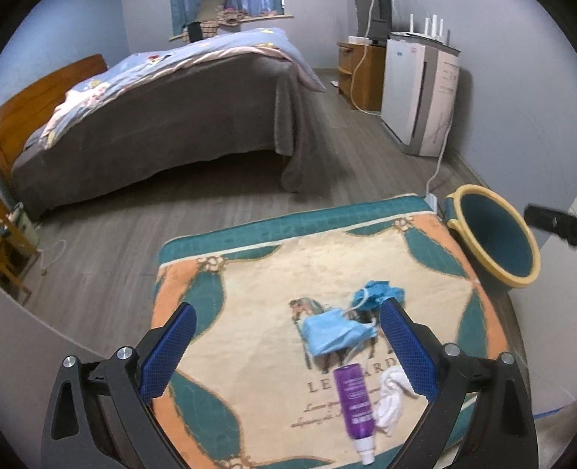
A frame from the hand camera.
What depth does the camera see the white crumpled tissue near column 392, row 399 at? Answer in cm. Somewhere near 18.8 cm.
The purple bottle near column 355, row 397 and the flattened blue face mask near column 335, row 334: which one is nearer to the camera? the purple bottle
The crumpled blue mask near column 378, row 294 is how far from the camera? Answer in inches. The depth is 10.2 in.
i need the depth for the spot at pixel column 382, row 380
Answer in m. The spot at pixel column 382, row 380 sits about 0.219 m away.
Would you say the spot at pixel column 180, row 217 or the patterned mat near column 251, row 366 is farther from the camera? The spot at pixel column 180, row 217, it's more distant.
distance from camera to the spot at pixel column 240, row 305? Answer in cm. 30.2 cm, roughly.
